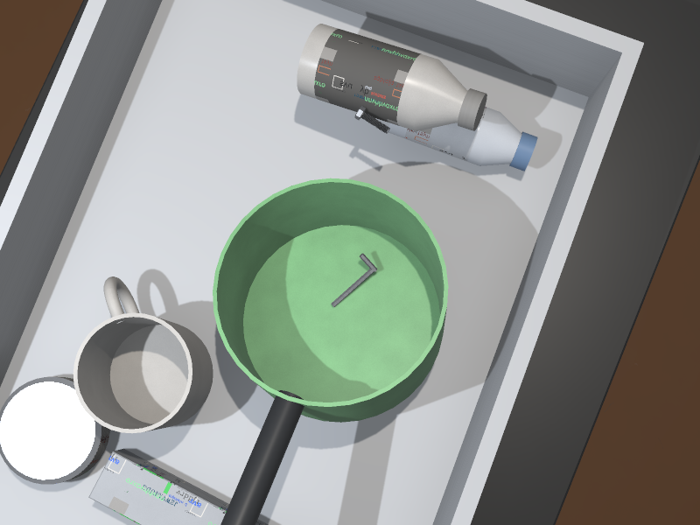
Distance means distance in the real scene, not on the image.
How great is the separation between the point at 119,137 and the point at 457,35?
11.77 inches

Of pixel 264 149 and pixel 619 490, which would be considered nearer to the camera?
pixel 264 149

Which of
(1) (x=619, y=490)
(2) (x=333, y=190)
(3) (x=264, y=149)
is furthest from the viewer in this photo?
(1) (x=619, y=490)

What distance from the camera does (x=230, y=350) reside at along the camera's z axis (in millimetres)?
727

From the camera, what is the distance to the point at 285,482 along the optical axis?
0.84 meters

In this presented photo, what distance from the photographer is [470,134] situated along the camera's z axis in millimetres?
824

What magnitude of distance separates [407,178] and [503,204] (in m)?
0.08

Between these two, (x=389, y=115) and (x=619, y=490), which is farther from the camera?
(x=619, y=490)

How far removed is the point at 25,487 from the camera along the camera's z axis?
842 mm

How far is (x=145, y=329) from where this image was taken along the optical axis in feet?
2.80

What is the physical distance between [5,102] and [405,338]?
1084 millimetres

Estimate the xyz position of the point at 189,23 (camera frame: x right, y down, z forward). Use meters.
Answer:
(-0.139, -0.208, 0.888)

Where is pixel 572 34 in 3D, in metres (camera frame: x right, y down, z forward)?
(0.165, -0.169, 0.759)

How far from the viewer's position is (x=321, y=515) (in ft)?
2.74

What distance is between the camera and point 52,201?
81.2 centimetres

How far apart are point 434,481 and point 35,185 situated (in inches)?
15.45

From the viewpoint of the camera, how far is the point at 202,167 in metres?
0.87

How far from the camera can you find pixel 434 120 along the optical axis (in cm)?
78.0

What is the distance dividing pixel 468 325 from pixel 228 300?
0.21m

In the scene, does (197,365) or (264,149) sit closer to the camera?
(197,365)

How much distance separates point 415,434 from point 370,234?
16.9 cm

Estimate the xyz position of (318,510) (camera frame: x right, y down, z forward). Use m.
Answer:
(-0.025, 0.203, 0.836)

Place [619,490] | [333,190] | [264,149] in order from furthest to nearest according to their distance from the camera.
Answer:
[619,490] → [264,149] → [333,190]
